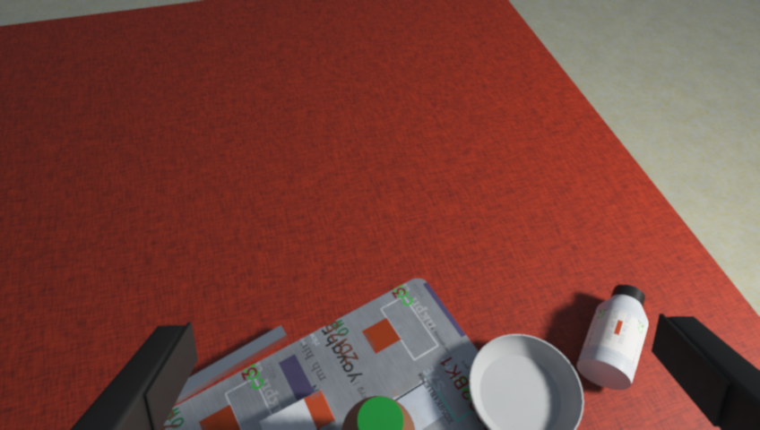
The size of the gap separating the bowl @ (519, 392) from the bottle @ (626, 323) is 1.0 cm.
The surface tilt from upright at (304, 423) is 90 deg.
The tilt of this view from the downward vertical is 36 deg.
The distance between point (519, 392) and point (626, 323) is 11.8 cm.
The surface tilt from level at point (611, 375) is 90 deg.
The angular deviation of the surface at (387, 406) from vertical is 90 deg.
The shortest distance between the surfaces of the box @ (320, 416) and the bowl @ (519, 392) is 12.0 cm.
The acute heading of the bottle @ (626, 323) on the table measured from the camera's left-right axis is 60 deg.
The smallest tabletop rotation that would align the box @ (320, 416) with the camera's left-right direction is 28 deg.
